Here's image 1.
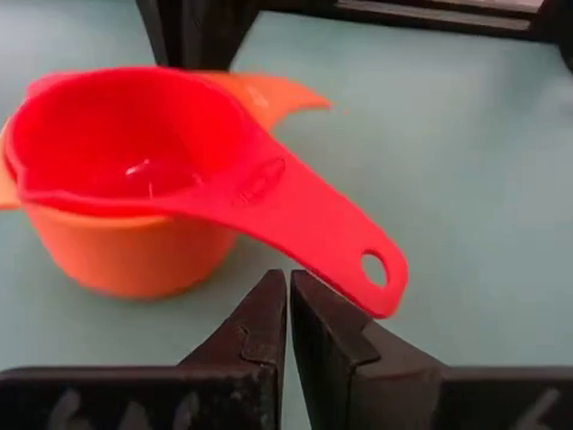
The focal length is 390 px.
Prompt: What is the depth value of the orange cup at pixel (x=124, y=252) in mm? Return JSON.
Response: {"answer_mm": 108}

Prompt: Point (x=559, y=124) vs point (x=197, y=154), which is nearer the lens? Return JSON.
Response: {"answer": "point (x=197, y=154)"}

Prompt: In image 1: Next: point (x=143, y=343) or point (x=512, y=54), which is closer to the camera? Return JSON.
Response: {"answer": "point (x=143, y=343)"}

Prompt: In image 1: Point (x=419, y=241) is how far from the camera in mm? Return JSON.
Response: {"answer_mm": 186}

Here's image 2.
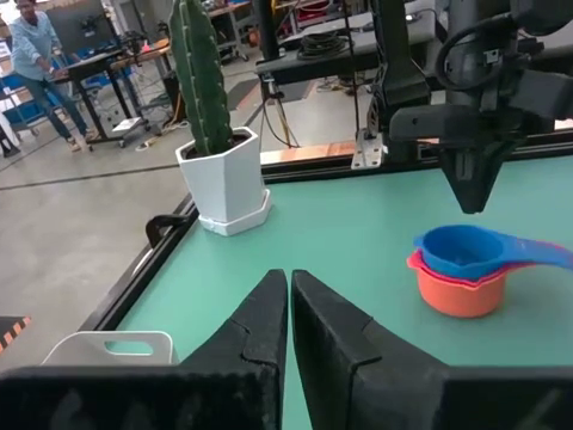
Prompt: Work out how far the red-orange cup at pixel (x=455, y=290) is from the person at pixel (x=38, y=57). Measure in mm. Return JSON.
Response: {"answer_mm": 4450}

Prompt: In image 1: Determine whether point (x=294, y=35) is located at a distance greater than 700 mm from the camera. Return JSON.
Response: {"answer": false}

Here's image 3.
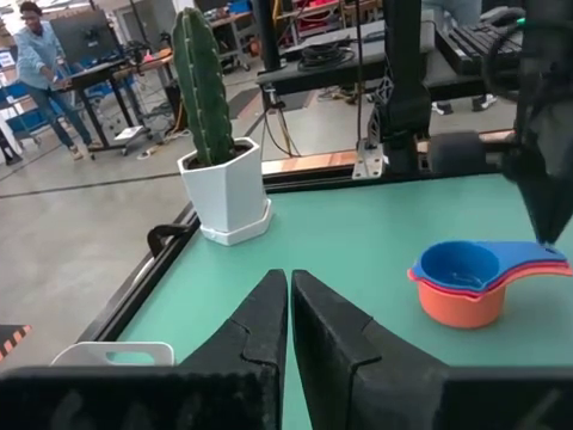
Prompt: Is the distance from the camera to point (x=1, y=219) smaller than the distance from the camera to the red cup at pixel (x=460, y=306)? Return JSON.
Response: {"answer": false}

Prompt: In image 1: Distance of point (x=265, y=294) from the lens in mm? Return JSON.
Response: {"answer_mm": 87}

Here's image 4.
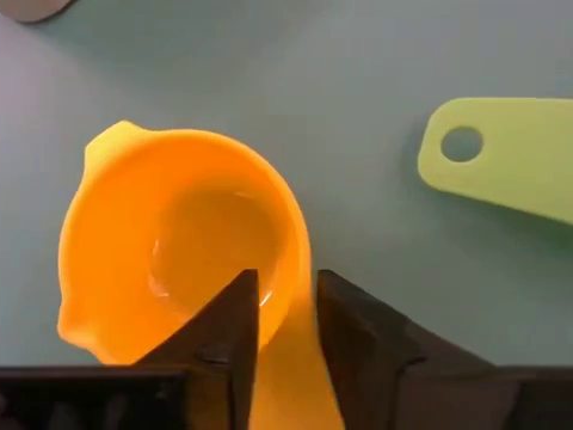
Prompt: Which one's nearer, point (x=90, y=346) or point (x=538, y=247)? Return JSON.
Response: {"answer": "point (x=90, y=346)"}

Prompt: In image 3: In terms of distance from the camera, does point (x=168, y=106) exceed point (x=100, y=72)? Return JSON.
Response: {"answer": true}

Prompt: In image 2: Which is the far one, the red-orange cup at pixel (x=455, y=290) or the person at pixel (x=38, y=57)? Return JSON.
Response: {"answer": "person"}

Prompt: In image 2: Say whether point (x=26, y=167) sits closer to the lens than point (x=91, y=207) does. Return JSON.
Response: {"answer": false}

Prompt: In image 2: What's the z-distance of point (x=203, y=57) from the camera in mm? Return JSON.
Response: {"answer_mm": 536}

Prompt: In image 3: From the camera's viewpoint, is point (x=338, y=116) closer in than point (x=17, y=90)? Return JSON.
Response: {"answer": true}

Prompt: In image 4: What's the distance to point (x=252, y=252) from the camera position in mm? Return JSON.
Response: {"answer_mm": 136}

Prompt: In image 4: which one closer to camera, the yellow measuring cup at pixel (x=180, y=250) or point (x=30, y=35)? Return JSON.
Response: {"answer": "yellow measuring cup at pixel (x=180, y=250)"}

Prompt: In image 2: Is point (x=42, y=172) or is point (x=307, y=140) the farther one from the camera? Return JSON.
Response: {"answer": "point (x=42, y=172)"}

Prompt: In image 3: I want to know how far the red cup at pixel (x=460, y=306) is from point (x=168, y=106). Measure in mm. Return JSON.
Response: {"answer_mm": 4963}

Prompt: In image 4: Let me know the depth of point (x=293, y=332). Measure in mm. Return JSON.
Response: {"answer_mm": 104}

